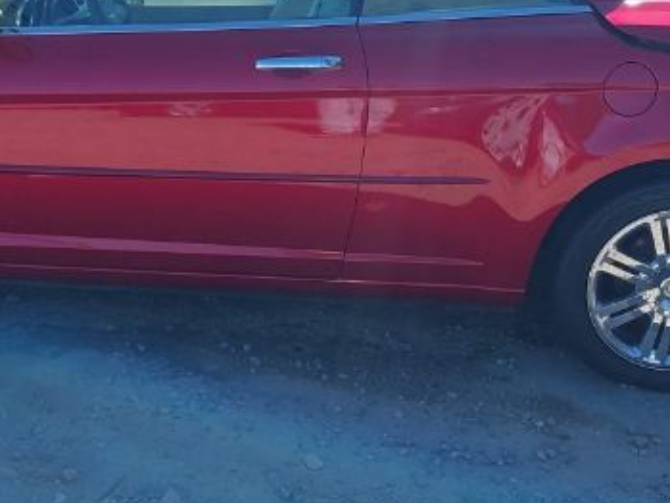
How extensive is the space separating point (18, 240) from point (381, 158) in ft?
4.24

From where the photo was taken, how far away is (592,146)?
159 inches

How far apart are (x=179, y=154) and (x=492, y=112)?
3.37 feet

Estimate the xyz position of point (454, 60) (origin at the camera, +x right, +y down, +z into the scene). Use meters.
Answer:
(0.38, -0.61, 4.02)

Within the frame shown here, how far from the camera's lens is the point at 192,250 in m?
4.25

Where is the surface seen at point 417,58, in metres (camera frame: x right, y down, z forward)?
(0.26, -0.62, 4.03)

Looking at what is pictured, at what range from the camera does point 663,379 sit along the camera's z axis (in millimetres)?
4302

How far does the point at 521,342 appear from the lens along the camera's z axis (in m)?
4.66

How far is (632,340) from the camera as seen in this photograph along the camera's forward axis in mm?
4347

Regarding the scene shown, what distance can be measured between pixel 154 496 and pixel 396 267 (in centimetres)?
118

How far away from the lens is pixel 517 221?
4.16 meters

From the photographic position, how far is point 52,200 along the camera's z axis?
4.21 metres

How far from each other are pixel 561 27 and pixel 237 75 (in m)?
1.06

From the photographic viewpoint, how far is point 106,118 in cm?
409

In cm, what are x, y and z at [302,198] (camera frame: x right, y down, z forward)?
(-11, -18, 414)

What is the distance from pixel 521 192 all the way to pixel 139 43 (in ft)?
4.44

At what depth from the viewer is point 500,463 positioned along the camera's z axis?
3.85 meters

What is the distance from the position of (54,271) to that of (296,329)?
3.01ft
